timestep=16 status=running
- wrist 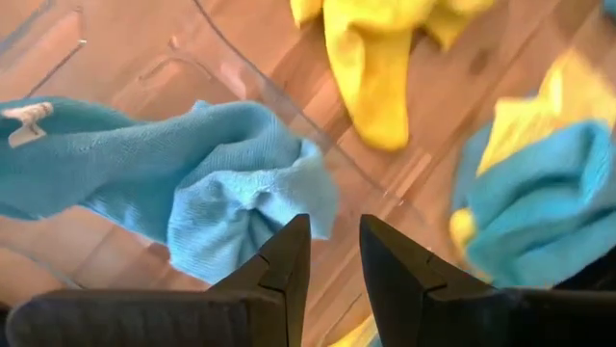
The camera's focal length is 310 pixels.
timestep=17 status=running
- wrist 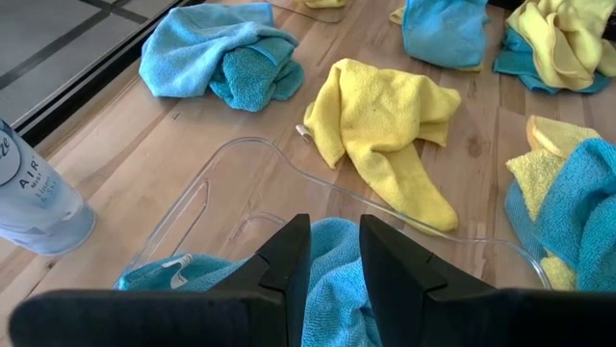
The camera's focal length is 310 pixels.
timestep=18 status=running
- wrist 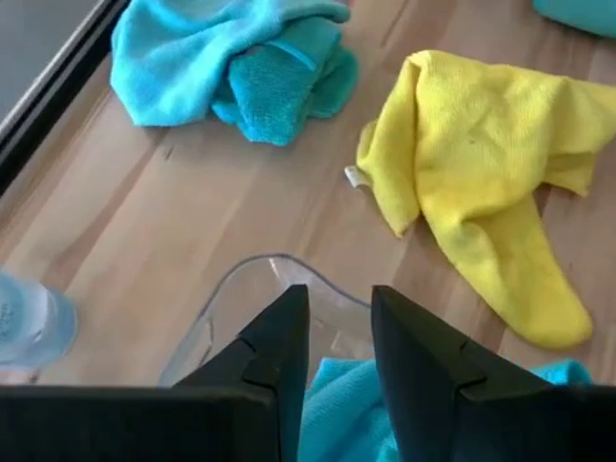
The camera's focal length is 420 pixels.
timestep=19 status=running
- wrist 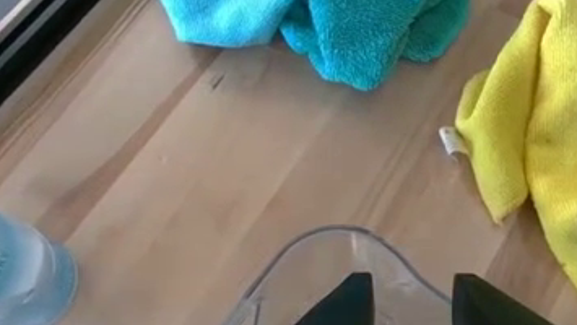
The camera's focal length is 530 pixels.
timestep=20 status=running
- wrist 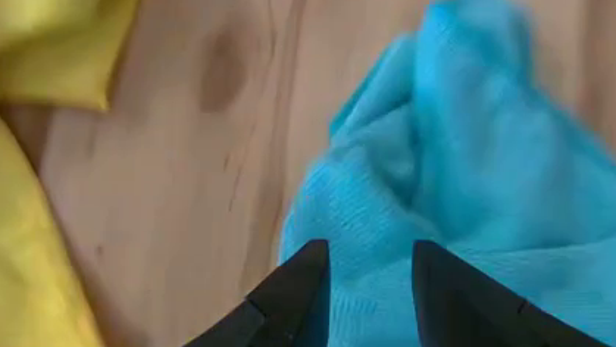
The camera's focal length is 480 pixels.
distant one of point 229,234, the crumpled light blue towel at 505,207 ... point 229,234
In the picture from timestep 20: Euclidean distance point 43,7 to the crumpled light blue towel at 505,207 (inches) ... 7.2
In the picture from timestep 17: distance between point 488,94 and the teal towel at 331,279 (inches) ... 16.1
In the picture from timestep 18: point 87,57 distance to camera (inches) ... 14.8
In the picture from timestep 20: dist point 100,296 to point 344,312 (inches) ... 4.1
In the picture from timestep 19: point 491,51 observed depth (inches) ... 14.0
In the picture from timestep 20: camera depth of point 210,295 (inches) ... 7.6
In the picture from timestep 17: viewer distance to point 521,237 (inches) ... 13.4
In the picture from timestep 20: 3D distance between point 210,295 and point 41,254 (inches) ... 2.7
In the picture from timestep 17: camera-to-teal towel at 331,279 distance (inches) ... 9.2
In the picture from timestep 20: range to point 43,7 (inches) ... 7.0
